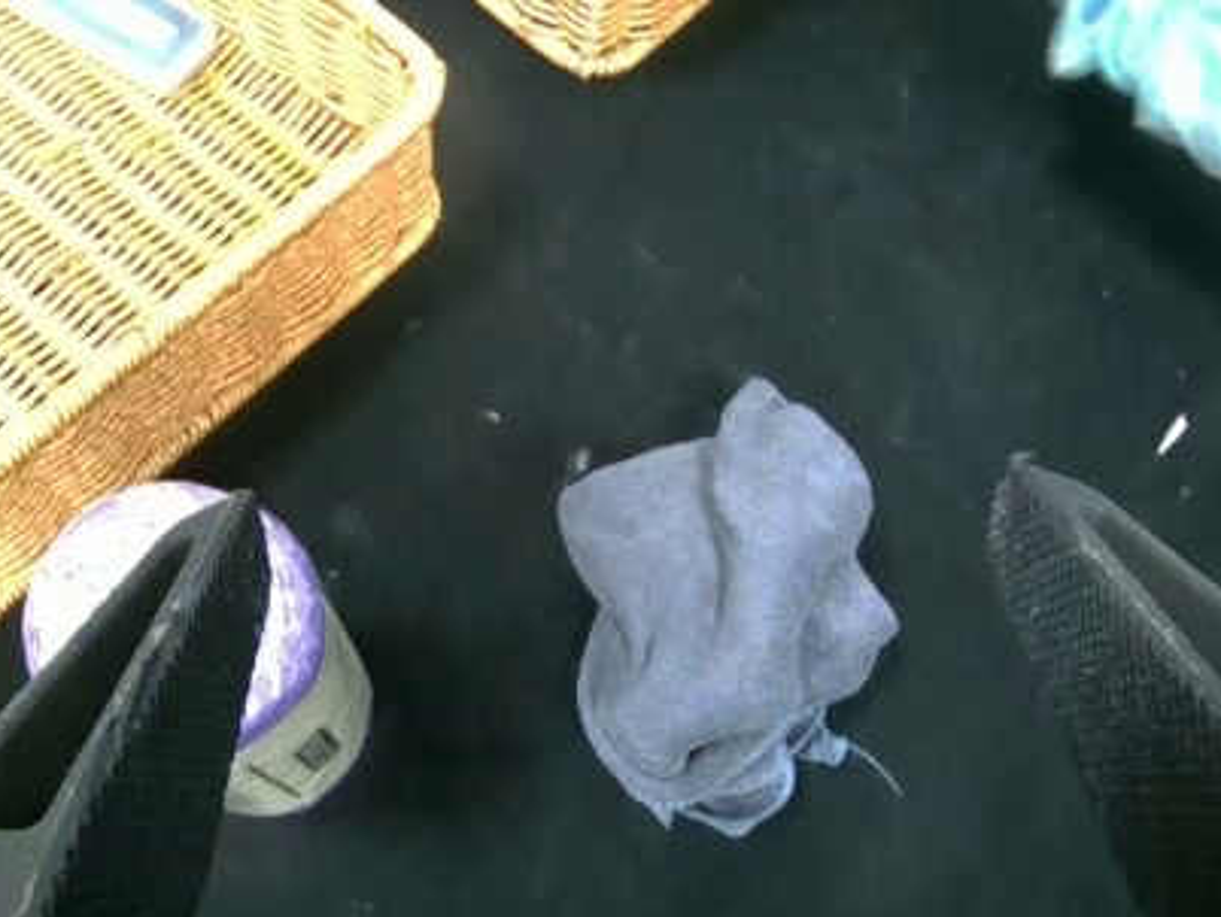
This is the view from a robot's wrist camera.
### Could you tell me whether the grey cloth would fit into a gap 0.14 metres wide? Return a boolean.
true

